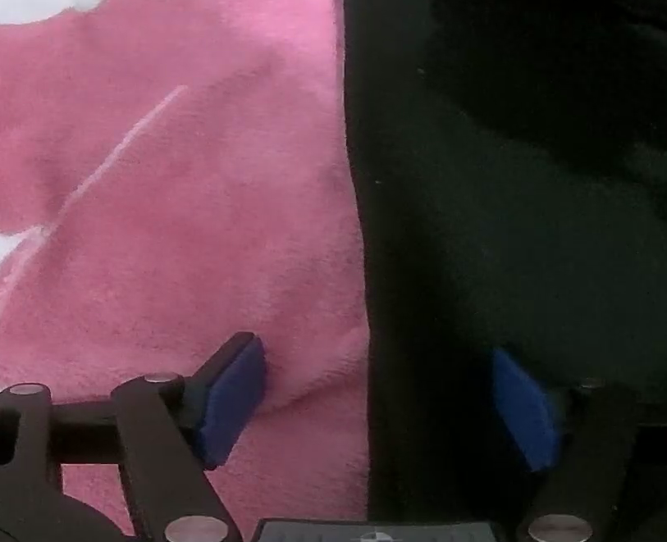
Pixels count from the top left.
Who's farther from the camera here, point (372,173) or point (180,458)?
point (372,173)
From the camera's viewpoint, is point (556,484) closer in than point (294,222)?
yes
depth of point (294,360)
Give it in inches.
6.6 inches
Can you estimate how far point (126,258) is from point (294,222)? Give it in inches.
2.1 inches
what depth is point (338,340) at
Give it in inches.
6.8 inches
